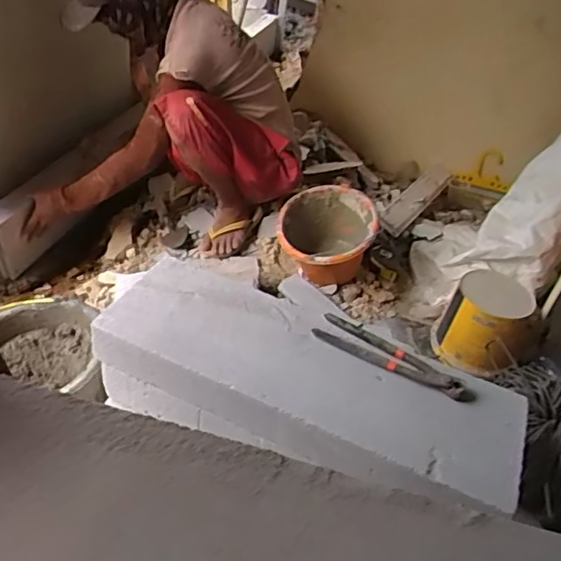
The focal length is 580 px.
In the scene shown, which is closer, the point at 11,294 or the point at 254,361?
the point at 254,361

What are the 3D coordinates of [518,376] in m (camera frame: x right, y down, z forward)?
(0.479, 0.194, 1.157)

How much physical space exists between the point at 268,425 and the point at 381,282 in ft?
2.793

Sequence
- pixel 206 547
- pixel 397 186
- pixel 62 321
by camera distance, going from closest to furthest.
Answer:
pixel 206 547, pixel 62 321, pixel 397 186

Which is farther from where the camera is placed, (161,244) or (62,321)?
(161,244)

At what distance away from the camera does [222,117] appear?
133.8cm

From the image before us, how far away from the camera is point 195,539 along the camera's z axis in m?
0.373

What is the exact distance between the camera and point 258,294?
92.3 cm

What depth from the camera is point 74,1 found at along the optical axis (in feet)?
4.376

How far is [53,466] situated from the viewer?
40.4 centimetres

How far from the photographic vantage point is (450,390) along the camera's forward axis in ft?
2.572

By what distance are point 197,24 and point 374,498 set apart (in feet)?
4.048

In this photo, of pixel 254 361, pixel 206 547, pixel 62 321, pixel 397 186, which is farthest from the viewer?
pixel 397 186

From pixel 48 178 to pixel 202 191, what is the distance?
1.438 feet

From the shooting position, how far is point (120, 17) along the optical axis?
1322 mm

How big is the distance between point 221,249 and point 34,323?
0.543 m

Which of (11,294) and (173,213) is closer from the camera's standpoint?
(11,294)

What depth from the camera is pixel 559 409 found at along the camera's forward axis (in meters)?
1.093

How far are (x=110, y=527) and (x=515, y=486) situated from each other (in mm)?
508

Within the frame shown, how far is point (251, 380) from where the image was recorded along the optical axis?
2.534 feet

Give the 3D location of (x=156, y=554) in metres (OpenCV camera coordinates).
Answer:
(-0.079, 0.173, 0.364)

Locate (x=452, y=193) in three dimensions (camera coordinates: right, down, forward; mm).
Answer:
(559, -284, 1872)

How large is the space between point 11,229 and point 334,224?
0.842 m
